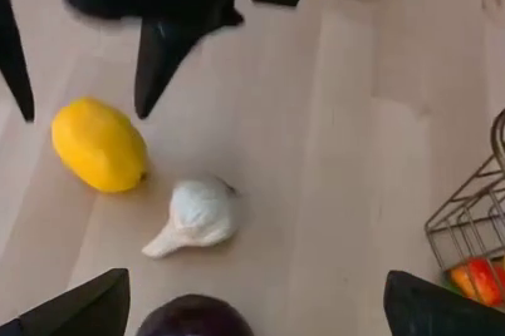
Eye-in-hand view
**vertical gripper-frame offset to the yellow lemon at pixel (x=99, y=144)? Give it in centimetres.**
up by 1.2 centimetres

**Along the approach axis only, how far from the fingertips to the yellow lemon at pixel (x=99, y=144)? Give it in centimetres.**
14.9 centimetres

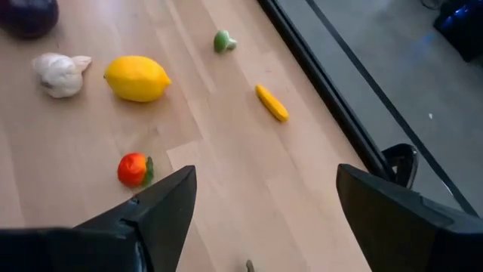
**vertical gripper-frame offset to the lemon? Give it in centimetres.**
up by 2.1 centimetres

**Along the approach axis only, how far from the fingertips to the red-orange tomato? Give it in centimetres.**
11.7 centimetres

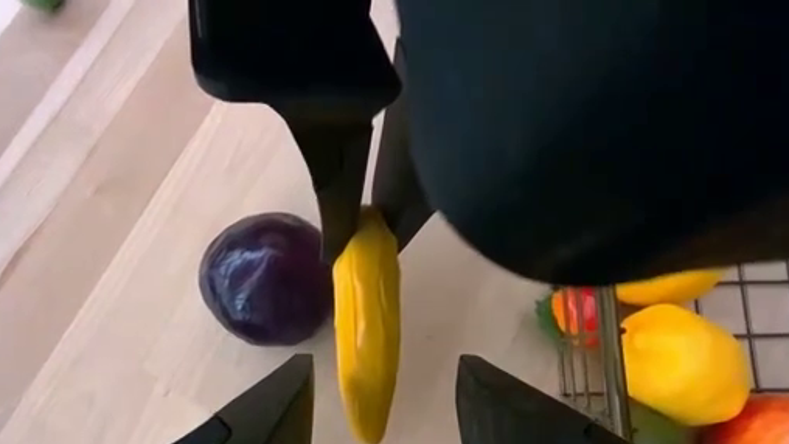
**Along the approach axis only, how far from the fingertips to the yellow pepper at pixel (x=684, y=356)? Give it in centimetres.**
8.8 centimetres

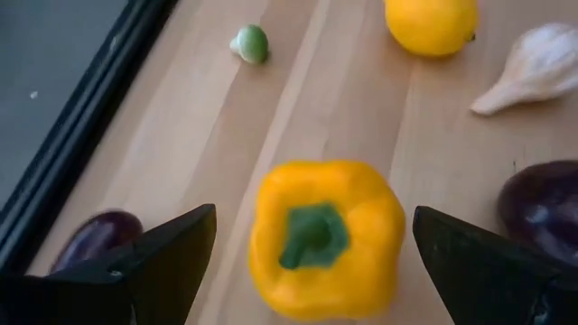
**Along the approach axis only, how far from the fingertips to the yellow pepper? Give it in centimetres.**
0.7 centimetres

